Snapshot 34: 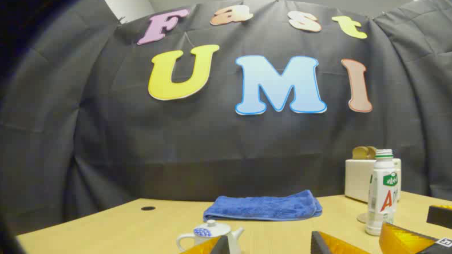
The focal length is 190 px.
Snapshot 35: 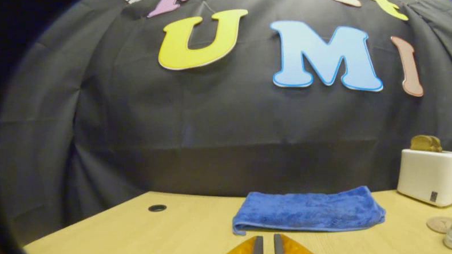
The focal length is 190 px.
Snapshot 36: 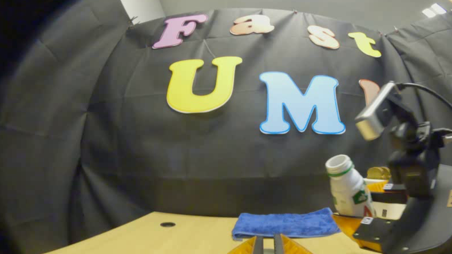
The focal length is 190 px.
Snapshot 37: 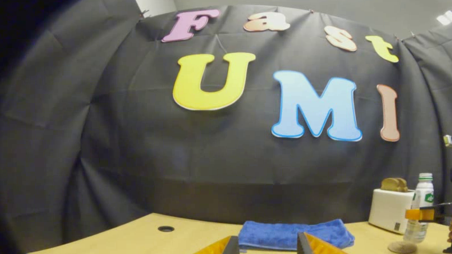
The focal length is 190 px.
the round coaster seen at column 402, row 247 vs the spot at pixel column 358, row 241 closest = The round coaster seen at column 402, row 247
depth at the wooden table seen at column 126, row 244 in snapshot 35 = 0.271 m
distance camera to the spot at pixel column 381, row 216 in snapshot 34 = 0.216 m
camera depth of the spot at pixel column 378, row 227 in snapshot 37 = 0.401 m
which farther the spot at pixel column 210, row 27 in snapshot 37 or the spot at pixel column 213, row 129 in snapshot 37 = The spot at pixel column 210, row 27 in snapshot 37
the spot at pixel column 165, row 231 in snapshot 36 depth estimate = 0.513 m
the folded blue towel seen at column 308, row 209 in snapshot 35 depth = 0.346 m
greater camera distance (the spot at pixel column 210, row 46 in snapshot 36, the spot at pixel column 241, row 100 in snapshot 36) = The spot at pixel column 210, row 46 in snapshot 36
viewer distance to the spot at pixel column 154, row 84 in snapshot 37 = 0.828 m
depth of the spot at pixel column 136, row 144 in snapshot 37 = 0.750 m
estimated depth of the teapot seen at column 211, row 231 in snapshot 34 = 0.241 m
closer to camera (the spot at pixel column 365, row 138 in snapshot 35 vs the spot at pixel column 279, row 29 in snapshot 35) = The spot at pixel column 365, row 138 in snapshot 35
